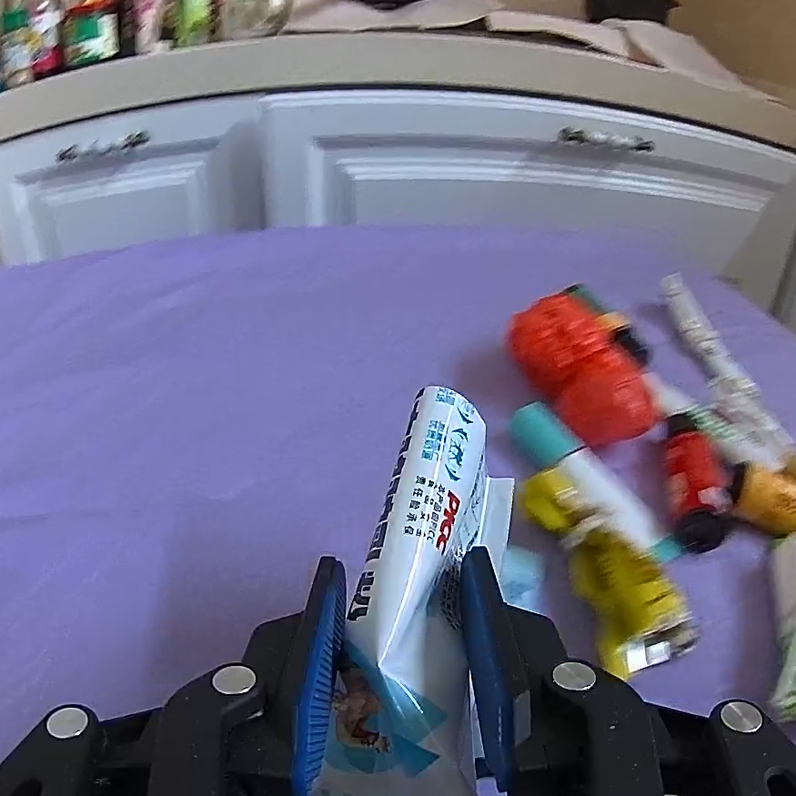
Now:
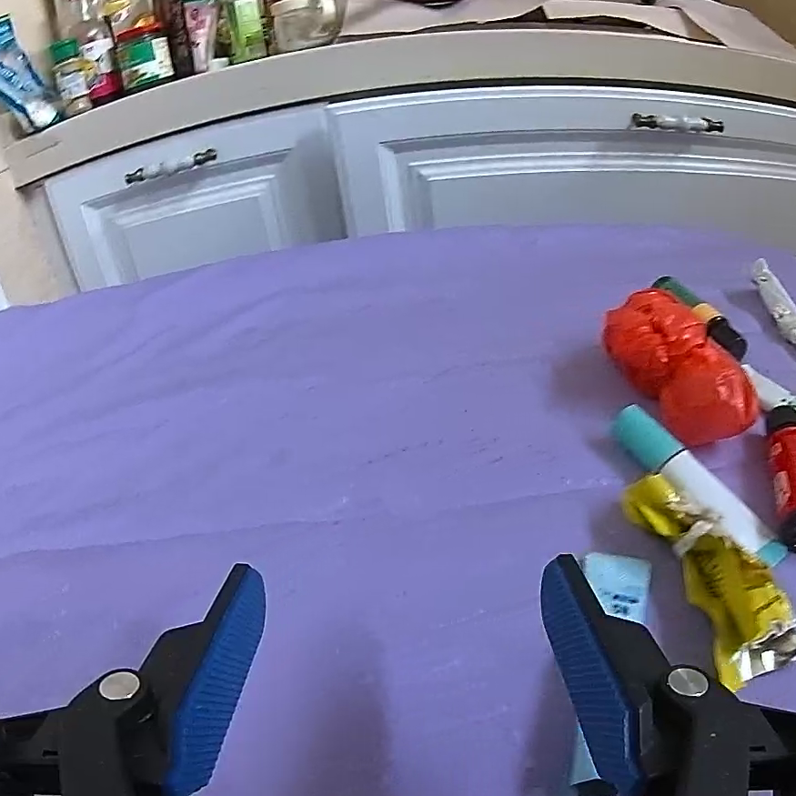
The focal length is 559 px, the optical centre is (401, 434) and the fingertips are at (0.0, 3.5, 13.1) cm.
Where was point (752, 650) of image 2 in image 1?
[643, 641]
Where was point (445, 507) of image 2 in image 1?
[346, 492]
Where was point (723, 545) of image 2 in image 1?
[610, 540]
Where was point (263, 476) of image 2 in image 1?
[176, 455]
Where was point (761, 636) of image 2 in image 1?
[651, 628]
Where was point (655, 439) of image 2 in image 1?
[551, 438]
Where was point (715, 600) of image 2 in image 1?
[605, 593]
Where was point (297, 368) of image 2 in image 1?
[212, 353]
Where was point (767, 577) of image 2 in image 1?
[657, 572]
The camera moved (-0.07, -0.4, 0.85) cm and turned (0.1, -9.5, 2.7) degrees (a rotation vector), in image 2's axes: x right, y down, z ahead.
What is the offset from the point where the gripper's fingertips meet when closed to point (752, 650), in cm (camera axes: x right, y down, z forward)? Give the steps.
Same point in image 1: (643, 641)
Lens distortion: too large to triangulate
Depth by eye ≈ 13.9 cm
Right of the camera ≈ 10.9 cm
Down from the camera ≈ 6.7 cm
From the fingertips = (right, down, depth) - fingertips = (10.9, 6.7, 13.9) - (0.0, 3.5, 13.1) = (10.9, 3.2, 0.8) cm
If I closed now, would that point be between the fingertips? no
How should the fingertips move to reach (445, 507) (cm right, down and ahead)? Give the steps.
Same point in image 1: (346, 492)
Lens distortion: too large to triangulate
Depth by eye ≈ 21.3 cm
Right of the camera = (x - centre x) × depth / focal length = (445 - 401) × 21.3 / 559 = 1.7 cm
Down from the camera = (y - centre y) × depth / focal length = (507 - 434) × 21.3 / 559 = 2.8 cm
From the fingertips = (right, down, depth) - fingertips = (1.7, 2.8, 21.3) - (0.0, 3.5, 13.1) = (1.7, -0.7, 8.2) cm
If I closed now, would that point be between the fingertips? no
